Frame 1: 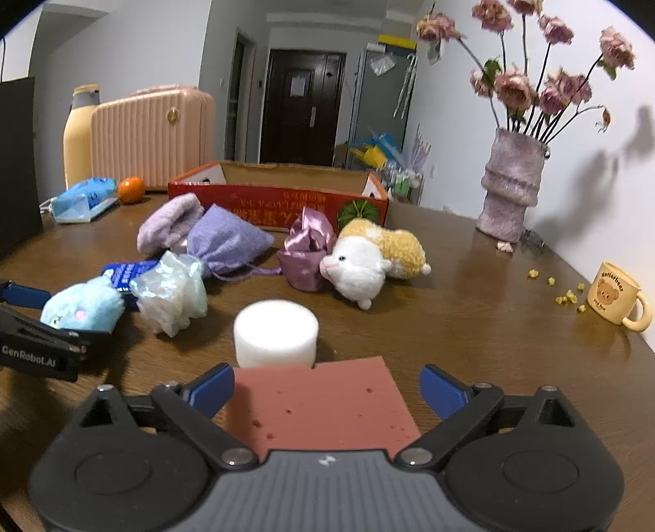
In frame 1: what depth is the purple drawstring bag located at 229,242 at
31.5 cm
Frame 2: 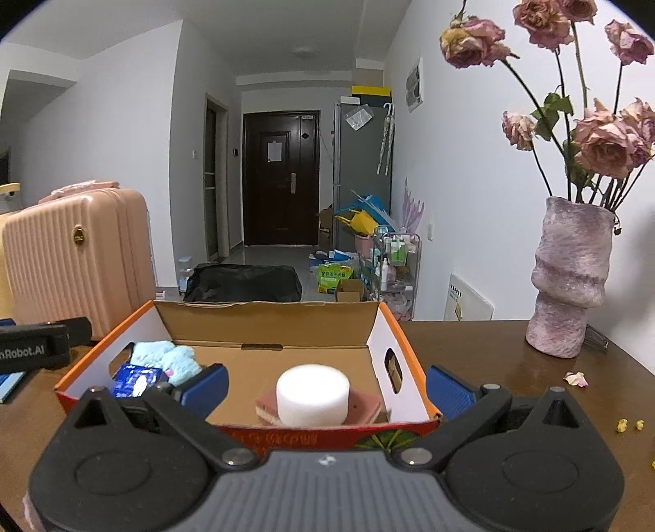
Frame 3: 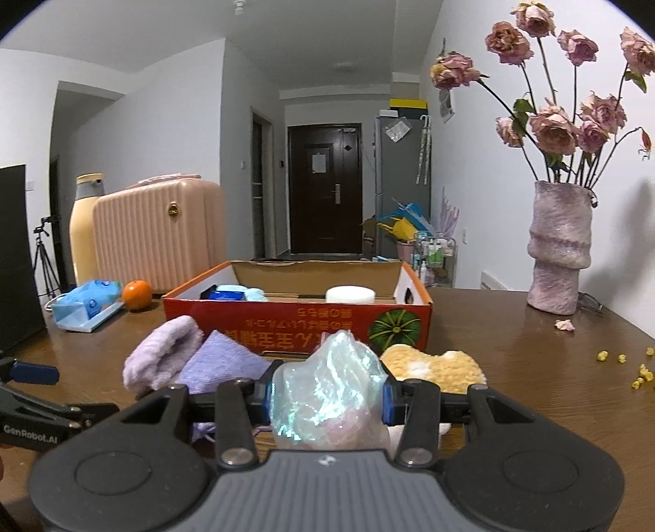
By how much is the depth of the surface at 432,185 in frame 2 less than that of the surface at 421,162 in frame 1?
44.8 cm
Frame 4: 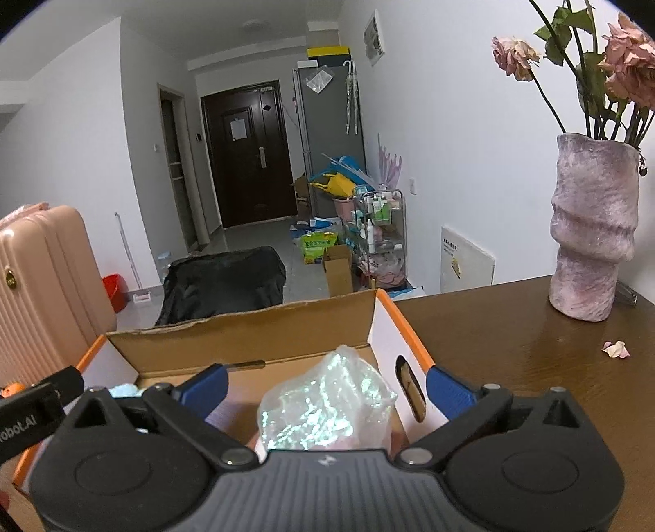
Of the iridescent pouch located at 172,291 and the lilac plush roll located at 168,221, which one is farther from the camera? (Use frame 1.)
the lilac plush roll
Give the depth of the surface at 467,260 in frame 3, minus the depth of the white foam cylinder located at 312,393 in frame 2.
149.1 cm
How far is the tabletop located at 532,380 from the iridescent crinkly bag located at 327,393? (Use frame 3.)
29.6 cm
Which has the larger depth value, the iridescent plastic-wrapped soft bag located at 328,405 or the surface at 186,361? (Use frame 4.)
the surface at 186,361
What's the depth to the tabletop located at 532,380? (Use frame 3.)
27.9 cm
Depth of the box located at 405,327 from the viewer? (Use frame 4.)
24.2 cm
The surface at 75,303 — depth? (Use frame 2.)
35.0 cm
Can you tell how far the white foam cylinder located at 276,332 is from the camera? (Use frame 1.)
20.3 cm
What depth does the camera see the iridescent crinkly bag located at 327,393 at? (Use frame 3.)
10.5 cm
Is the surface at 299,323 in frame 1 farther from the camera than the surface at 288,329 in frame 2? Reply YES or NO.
NO
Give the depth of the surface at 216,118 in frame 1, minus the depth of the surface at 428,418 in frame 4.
259.4 cm
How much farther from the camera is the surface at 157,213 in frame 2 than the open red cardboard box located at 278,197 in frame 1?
196.2 cm
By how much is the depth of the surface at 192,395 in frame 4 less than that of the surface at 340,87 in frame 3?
375.9 cm
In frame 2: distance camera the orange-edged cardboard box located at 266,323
40.6 cm
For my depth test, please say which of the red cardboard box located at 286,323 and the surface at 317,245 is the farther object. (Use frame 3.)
the surface at 317,245
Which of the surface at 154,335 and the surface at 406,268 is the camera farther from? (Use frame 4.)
the surface at 406,268
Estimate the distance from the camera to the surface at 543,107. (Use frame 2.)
24.3 cm
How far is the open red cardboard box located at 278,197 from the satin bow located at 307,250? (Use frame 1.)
15.1 cm
